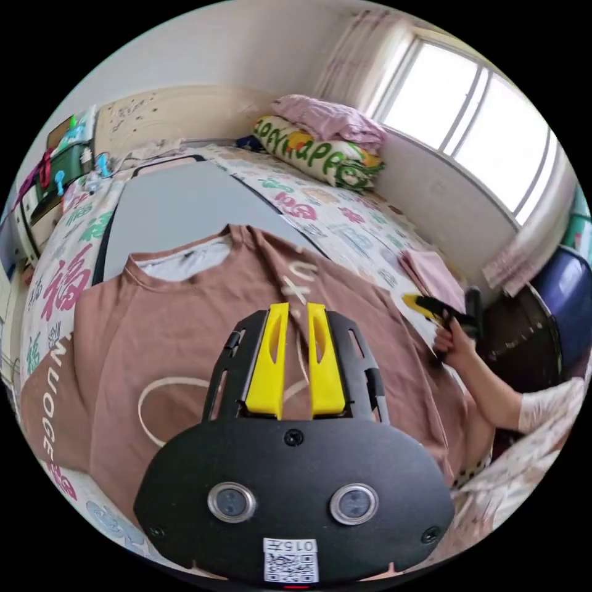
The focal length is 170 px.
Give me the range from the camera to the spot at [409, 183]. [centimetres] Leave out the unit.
106
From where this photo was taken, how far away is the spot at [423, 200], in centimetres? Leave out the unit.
104
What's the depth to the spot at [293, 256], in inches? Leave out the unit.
15
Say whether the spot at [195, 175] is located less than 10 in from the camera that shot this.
No
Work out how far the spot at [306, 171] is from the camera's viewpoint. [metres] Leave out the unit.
1.03
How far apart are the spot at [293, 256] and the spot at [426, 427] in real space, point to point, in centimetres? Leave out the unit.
49
